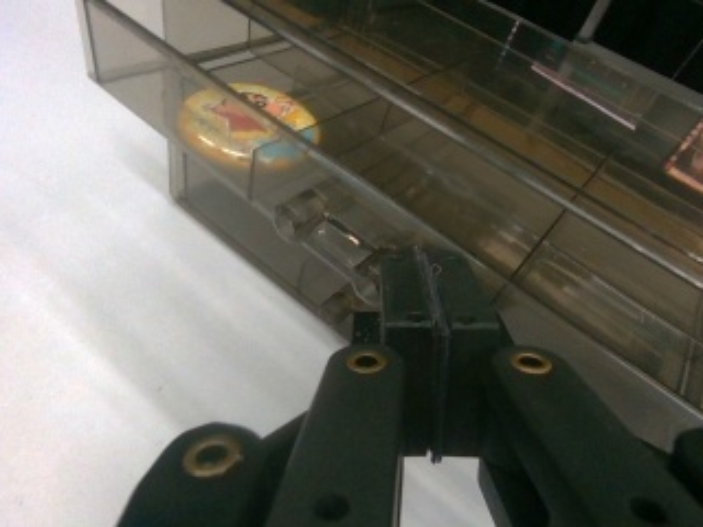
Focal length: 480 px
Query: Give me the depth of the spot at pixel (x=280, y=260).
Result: That's 20.2 centimetres.
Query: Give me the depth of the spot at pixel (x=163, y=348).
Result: That's 18.0 centimetres.
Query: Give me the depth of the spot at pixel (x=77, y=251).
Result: That's 20.1 centimetres.
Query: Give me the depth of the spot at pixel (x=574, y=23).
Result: That's 137.0 centimetres.
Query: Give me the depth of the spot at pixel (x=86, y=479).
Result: That's 14.6 centimetres.
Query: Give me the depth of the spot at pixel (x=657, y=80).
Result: That's 138.6 centimetres.
